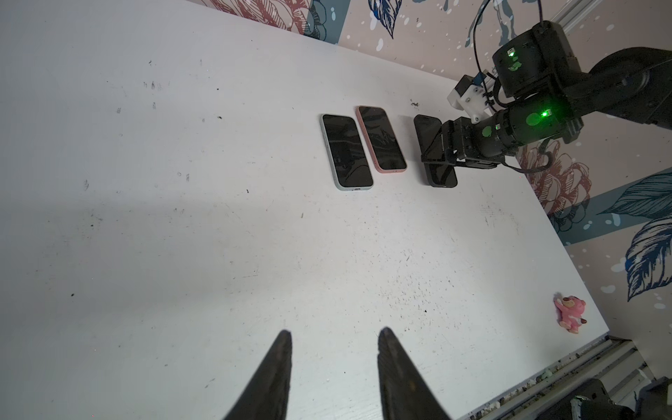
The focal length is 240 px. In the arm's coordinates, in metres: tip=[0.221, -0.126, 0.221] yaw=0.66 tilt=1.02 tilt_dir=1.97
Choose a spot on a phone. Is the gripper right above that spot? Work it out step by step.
Phone: at (351, 171)
Going straight down, the gripper lands at: (260, 344)
Error right in the picture ≈ 0.118 m
Error up in the picture ≈ 0.245 m
Picture right, in the arm's axes = (cos(yaw), sin(yaw)) = (cos(0.66), sin(0.66)) = (0.790, 0.613)
Picture up, in the arm's axes = (-sin(yaw), cos(yaw)) = (-0.613, 0.790)
Move = error right * picture right + error up * picture up = 0.118 * (0.790, 0.613) + 0.245 * (-0.613, 0.790) = (-0.057, 0.266) m
Target = tip + move = (0.221, -0.126) + (-0.057, 0.266) = (0.164, 0.140) m
Distance to move = sqrt((-0.057)^2 + 0.266^2) = 0.272 m
Lined up (within 0.02 m)? 0.272 >= 0.02, so no
